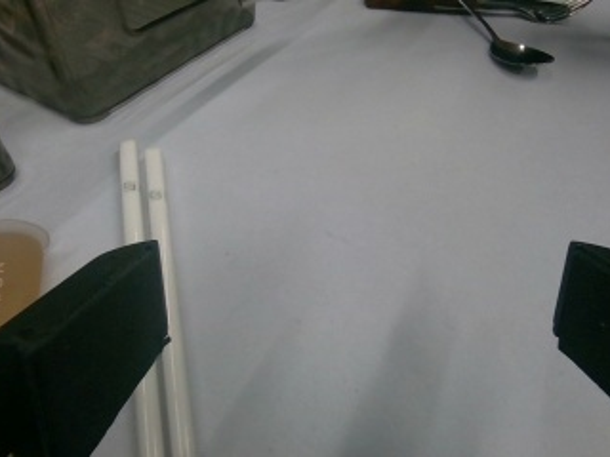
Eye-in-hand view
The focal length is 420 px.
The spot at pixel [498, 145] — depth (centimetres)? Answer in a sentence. The camera is separated from the spot at pixel [498, 145] by 22.9 cm.
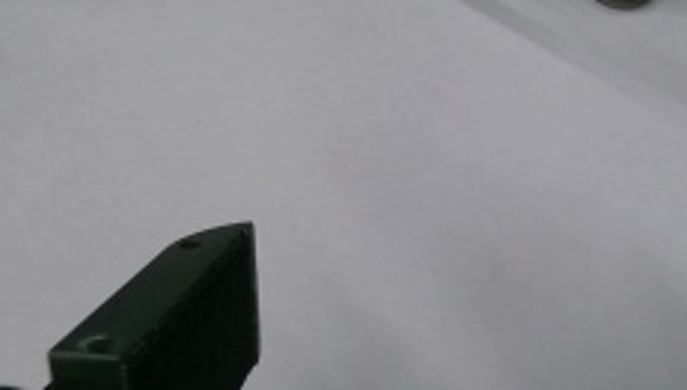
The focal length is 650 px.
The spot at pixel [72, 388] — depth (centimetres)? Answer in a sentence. The camera is separated from the spot at pixel [72, 388] by 6.6 cm.
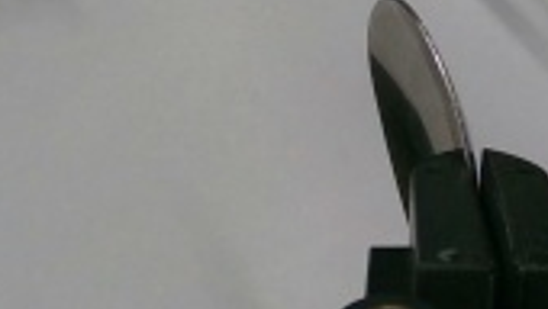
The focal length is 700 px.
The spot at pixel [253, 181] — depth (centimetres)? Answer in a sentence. The camera is separated from the spot at pixel [253, 181] by 22.6 cm.
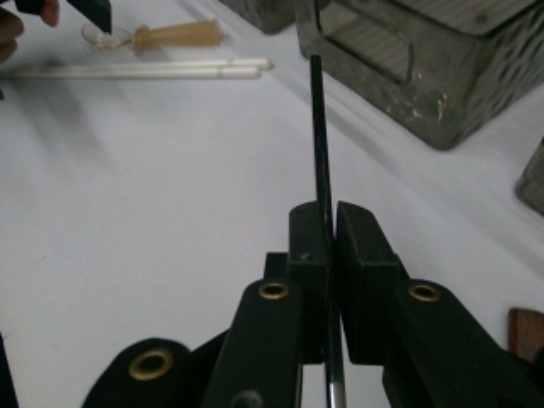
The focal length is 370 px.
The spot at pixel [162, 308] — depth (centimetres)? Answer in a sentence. The camera is separated from the spot at pixel [162, 308] by 19.3 cm.
